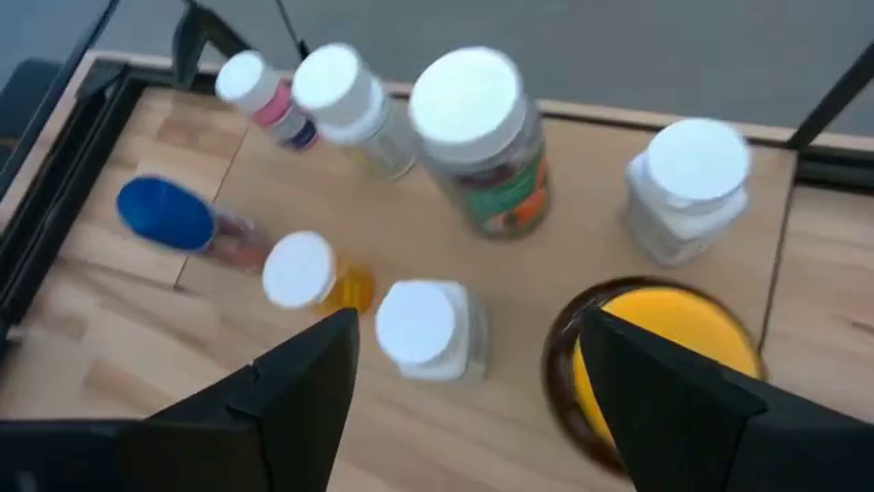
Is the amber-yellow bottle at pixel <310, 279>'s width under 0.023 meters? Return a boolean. false
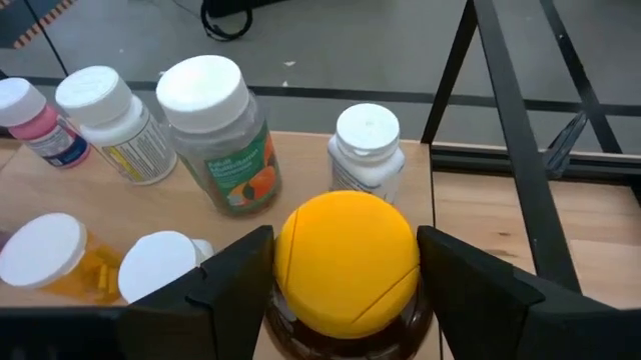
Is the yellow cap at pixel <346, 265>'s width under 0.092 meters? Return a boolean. true
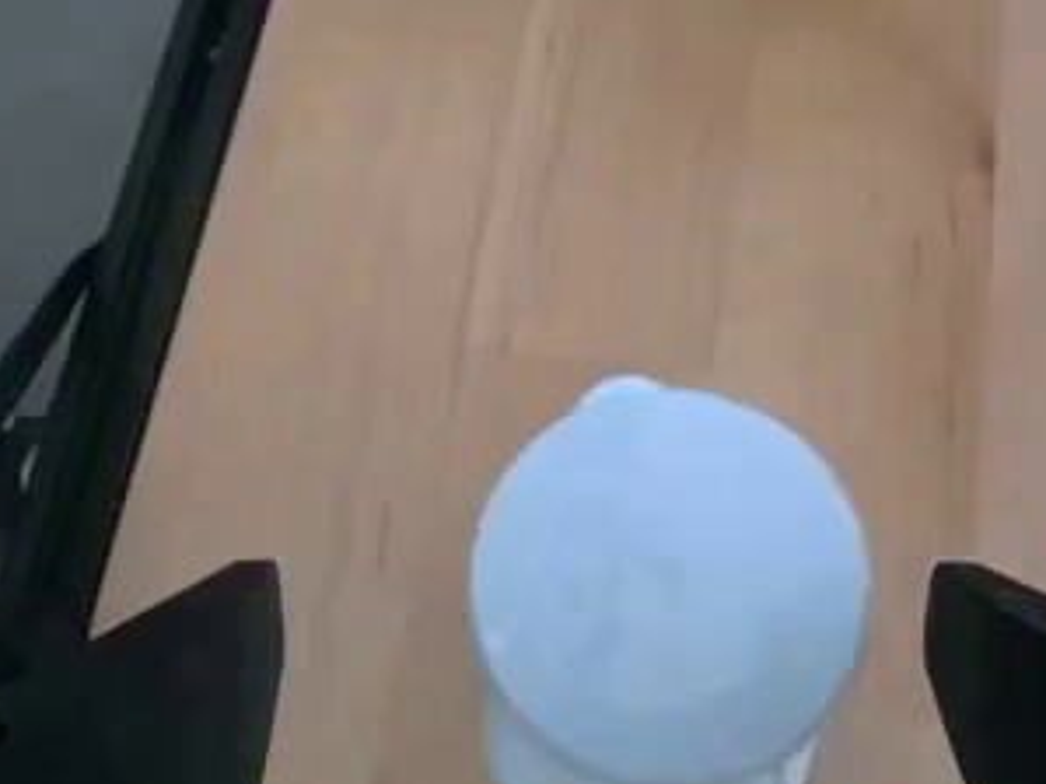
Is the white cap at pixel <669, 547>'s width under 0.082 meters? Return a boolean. true
